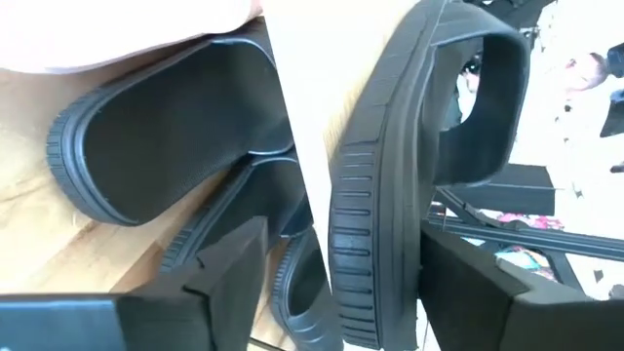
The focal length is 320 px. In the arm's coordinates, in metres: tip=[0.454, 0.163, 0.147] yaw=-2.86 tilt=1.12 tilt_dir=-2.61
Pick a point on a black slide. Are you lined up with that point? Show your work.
Black slide: at (163, 127)
Going straight down, the gripper lands at: (119, 201)
Error right in the picture ≈ 0.033 m
Error up in the picture ≈ 0.041 m
Picture right, in the arm's axes = (cos(yaw), sin(yaw)) = (cos(-2.86), sin(-2.86)) = (-0.961, -0.278)
Picture up, in the arm's axes = (-sin(yaw), cos(yaw)) = (0.278, -0.961)
Move = error right × picture right + error up × picture up = 0.033 × (-0.961, -0.278) + 0.041 × (0.278, -0.961) = (-0.020, -0.049) m
Goal = tip + move = (0.454, 0.163) + (-0.020, -0.049) = (0.434, 0.114) m
Distance to move = √((-0.020)² + (-0.049)²) = 0.053 m
Lined up (within 0.02 m)? 0.053 ≥ 0.02, so no
